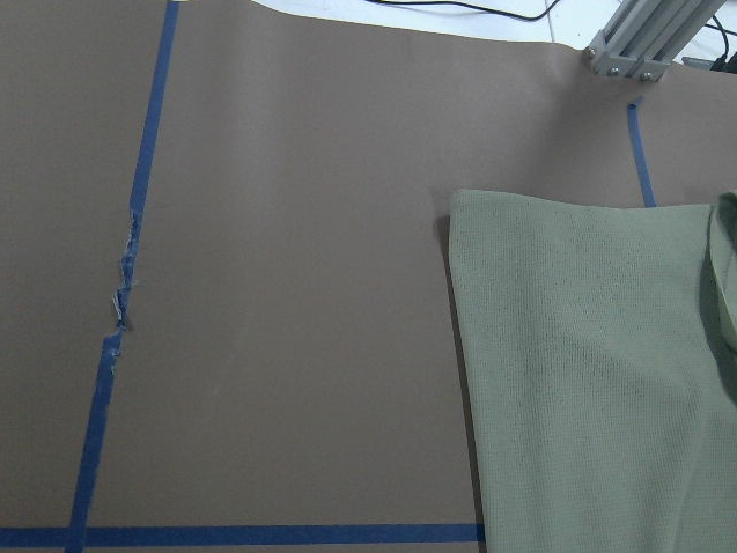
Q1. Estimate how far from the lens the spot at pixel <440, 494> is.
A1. From the viewpoint of this photo, the spot at pixel <440, 494> is 0.329 m away.

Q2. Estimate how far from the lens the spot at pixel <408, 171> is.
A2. From the viewpoint of this photo, the spot at pixel <408, 171> is 0.417 m away.

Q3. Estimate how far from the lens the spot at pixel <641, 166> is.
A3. From the viewpoint of this photo, the spot at pixel <641, 166> is 0.458 m away.

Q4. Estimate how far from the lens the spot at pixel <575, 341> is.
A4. From the viewpoint of this photo, the spot at pixel <575, 341> is 0.383 m away.

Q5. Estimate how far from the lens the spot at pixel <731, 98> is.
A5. From the viewpoint of this photo, the spot at pixel <731, 98> is 0.509 m away.

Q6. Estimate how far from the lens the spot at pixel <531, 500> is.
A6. From the viewpoint of this photo, the spot at pixel <531, 500> is 0.336 m away.

